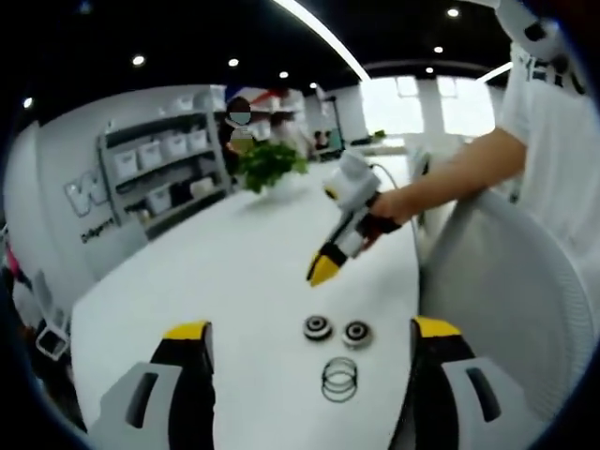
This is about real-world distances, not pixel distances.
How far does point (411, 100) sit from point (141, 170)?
5.512 m

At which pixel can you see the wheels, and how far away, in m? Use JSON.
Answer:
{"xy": [319, 328], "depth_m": 0.260}

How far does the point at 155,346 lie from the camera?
0.854 ft

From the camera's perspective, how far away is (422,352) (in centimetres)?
6.9

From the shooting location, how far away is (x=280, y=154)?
82.8cm

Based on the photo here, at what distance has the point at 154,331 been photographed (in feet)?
0.973

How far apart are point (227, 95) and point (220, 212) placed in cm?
313.9

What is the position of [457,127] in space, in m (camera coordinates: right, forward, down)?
(3.690, 3.372, -2.519)

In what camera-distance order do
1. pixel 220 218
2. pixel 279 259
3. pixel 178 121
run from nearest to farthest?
pixel 279 259 < pixel 220 218 < pixel 178 121

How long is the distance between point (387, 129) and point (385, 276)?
5.125m

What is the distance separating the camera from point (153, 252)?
71.2 cm

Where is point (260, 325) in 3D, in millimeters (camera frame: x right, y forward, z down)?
(-79, 303, 162)

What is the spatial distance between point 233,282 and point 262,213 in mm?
456

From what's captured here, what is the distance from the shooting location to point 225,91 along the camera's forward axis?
2.764 meters

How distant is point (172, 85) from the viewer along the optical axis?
6.297 feet

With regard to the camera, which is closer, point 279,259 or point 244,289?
point 244,289

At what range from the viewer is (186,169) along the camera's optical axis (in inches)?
93.71

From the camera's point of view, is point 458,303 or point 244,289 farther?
point 244,289
